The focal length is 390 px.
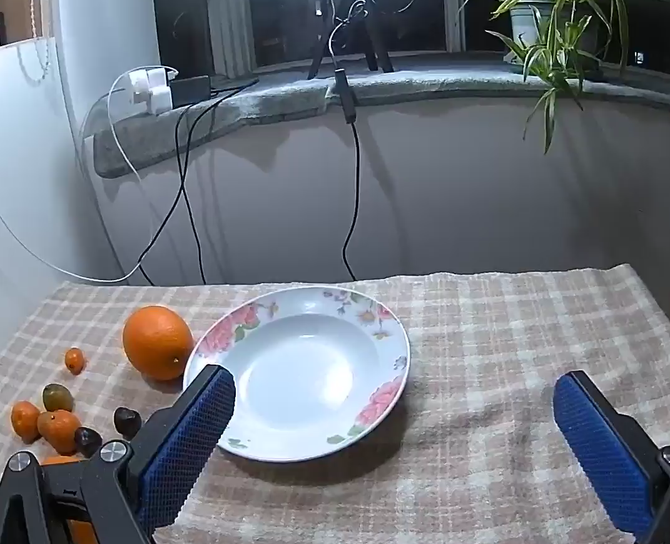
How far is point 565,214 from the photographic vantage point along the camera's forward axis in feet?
1.578

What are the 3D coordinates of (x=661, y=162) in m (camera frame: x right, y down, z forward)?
(0.473, -0.162, 0.398)

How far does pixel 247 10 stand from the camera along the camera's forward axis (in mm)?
1043

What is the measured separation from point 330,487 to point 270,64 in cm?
127.9

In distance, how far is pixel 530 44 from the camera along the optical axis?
41.8 cm

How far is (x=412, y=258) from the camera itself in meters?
0.566

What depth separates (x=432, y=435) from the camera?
0.799 ft

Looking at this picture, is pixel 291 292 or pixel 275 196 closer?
pixel 291 292

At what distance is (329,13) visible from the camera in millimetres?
469

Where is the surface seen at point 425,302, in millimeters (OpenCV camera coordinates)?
(88, 30, 369)

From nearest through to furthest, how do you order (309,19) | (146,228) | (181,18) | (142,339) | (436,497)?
(436,497) < (142,339) < (146,228) < (181,18) < (309,19)

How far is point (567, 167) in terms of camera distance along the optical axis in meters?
0.443

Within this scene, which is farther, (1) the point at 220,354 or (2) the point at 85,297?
(2) the point at 85,297

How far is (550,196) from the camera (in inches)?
18.54

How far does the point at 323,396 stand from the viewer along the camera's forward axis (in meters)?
0.285

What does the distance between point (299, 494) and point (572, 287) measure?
324 millimetres

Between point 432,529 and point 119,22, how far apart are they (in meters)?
0.908

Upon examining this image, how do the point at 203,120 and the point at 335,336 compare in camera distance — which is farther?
the point at 203,120

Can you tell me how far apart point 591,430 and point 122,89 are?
30.68 inches

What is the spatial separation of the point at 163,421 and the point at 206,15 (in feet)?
4.283

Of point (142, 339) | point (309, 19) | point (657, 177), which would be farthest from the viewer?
point (309, 19)

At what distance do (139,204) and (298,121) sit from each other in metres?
0.322

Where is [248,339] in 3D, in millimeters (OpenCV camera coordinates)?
(-78, 60, 335)
